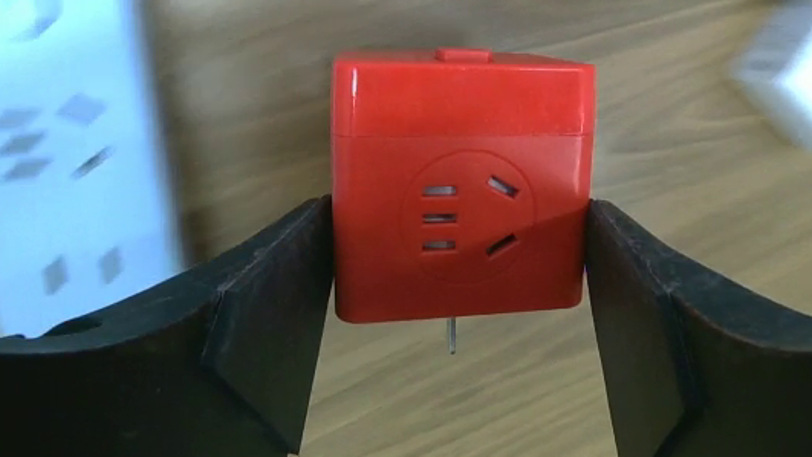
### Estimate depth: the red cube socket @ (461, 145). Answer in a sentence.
Its depth is about 13.0 centimeters.

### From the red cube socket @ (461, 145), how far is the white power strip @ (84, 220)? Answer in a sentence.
It comes to 10.4 centimeters.

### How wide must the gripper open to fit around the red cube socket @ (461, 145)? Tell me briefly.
Something like 5.7 centimeters.

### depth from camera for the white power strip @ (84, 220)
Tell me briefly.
Approximately 15.4 centimeters.

